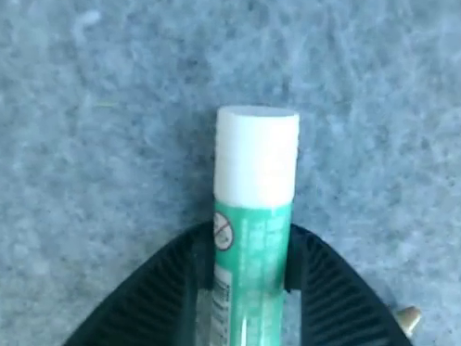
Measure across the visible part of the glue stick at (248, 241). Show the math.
Real span ≈ 1.8 cm
Opposite edges: (214, 241), (287, 243)
Span in the image = √((287 - 214)² + (243 - 241)²) = 73 px
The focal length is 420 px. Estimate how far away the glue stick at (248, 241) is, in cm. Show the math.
Distance = focal length · real span / span in the image = 420 · 1.8 / 73 = 10.4 cm
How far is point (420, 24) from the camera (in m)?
0.104
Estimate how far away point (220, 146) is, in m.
0.098
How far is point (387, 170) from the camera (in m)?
0.115
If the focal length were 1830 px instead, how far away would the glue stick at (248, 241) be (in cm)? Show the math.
Distance = focal length · real span / span in the image = 1830 · 1.8 / 73 = 45.1 cm
